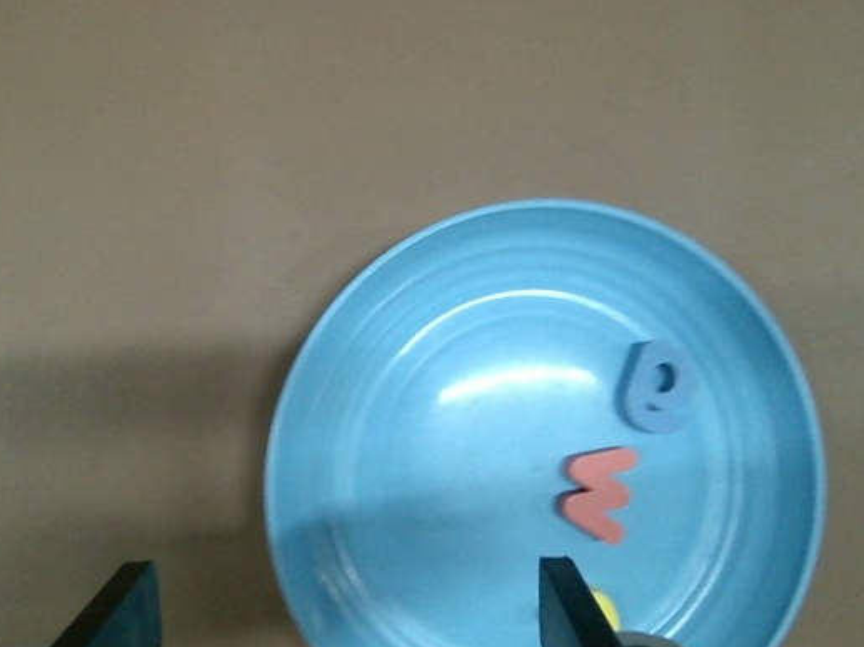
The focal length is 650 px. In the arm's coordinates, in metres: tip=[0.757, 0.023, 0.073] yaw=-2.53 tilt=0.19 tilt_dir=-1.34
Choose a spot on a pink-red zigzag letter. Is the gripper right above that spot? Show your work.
Pink-red zigzag letter: pixel (586, 506)
Going straight down, the gripper lands at: (347, 510)
Error right in the picture ≈ 0.088 m
Error up in the picture ≈ -0.001 m
Picture right, in the arm's axes = (cos(yaw), sin(yaw)) = (cos(-2.53), sin(-2.53)) = (-0.819, -0.574)
Picture up, in the arm's axes = (-sin(yaw), cos(yaw)) = (0.574, -0.819)
Move = error right × picture right + error up × picture up = 0.088 × (-0.819, -0.574) + (-0.001) × (0.574, -0.819) = (-0.073, -0.050) m
Goal = tip + move = (0.757, 0.023) + (-0.073, -0.050) = (0.684, -0.027) m
Length of the move = √((-0.073)² + (-0.050)²) = 0.088 m
Lined up (within 0.02 m)? 0.088 ≥ 0.02, so no
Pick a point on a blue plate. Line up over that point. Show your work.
Blue plate: pixel (534, 337)
Going straight down, the gripper lands at: (347, 510)
Error right in the picture ≈ 0.072 m
Error up in the picture ≈ 0.062 m
Picture right, in the arm's axes = (cos(yaw), sin(yaw)) = (cos(-2.53), sin(-2.53)) = (-0.819, -0.574)
Picture up, in the arm's axes = (-sin(yaw), cos(yaw)) = (0.574, -0.819)
Move = error right × picture right + error up × picture up = 0.072 × (-0.819, -0.574) + 0.062 × (0.574, -0.819) = (-0.023, -0.092) m
Goal = tip + move = (0.757, 0.023) + (-0.023, -0.092) = (0.734, -0.069) m
Length of the move = √((-0.023)² + (-0.092)²) = 0.095 m
Lined up before moving (within 0.02 m)? 0.095 ≥ 0.02, so no
